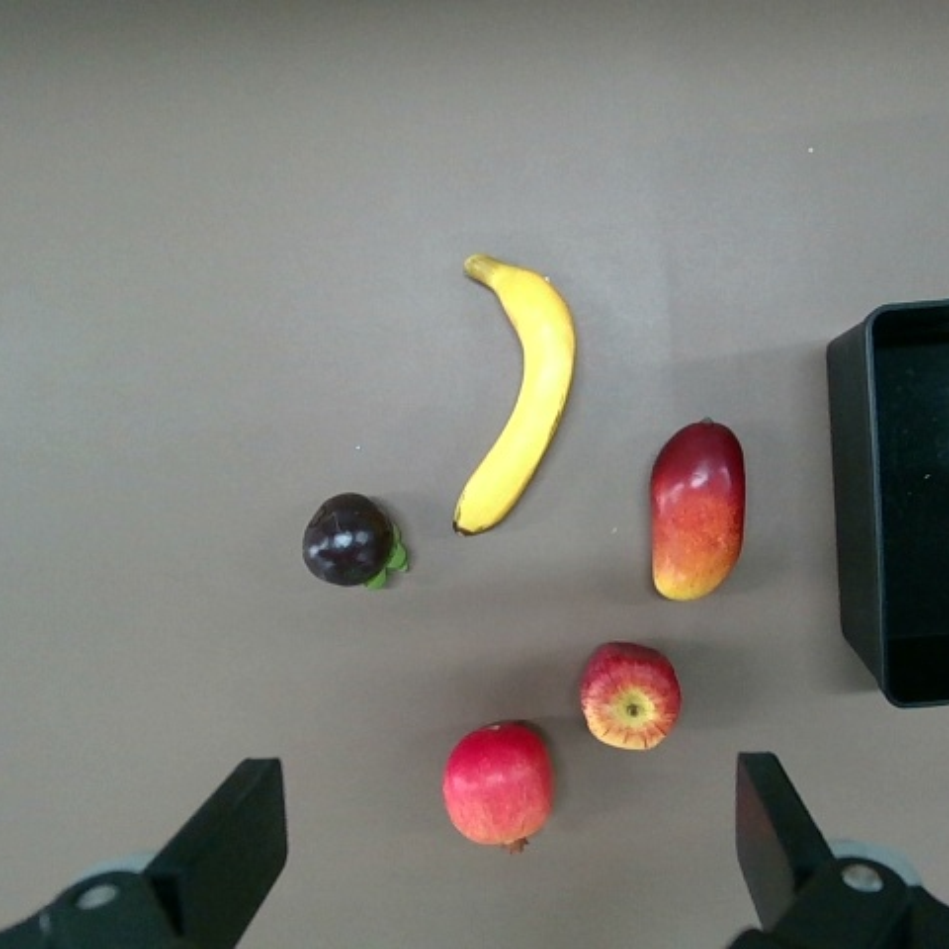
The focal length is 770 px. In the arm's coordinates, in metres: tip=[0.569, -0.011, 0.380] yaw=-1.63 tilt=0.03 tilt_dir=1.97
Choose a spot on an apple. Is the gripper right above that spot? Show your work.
Apple: at (631, 694)
Where the gripper would land: (562, 516)
Gap right in the picture ≈ 0.045 m
Gap up in the picture ≈ -0.110 m
Picture right, in the arm's axes = (cos(yaw), sin(yaw)) = (cos(-1.63), sin(-1.63)) = (-0.059, -0.998)
Picture up, in the arm's axes = (-sin(yaw), cos(yaw)) = (0.998, -0.059)
Move = gap right · picture right + gap up · picture up = 0.045 · (-0.059, -0.998) + (-0.110) · (0.998, -0.059) = (-0.112, -0.038) m
New position = tip + move = (0.569, -0.011) + (-0.112, -0.038) = (0.457, -0.049) m
Length of the move = √((-0.112)² + (-0.038)²) = 0.118 m
Lined up (within 0.02 m)? 0.118 ≥ 0.02, so no
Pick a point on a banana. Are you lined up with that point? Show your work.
Banana: at (524, 398)
Where the gripper would land: (562, 516)
Gap right in the picture ≈ -0.023 m
Gap up in the picture ≈ 0.084 m
Picture right, in the arm's axes = (cos(yaw), sin(yaw)) = (cos(-1.63), sin(-1.63)) = (-0.059, -0.998)
Picture up, in the arm's axes = (-sin(yaw), cos(yaw)) = (0.998, -0.059)
Move = gap right · picture right + gap up · picture up = -0.023 · (-0.059, -0.998) + 0.084 · (0.998, -0.059) = (0.085, 0.018) m
New position = tip + move = (0.569, -0.011) + (0.085, 0.018) = (0.654, 0.007) m
Length of the move = √(0.085² + 0.018²) = 0.087 m
Lined up (within 0.02 m)? 0.087 ≥ 0.02, so no
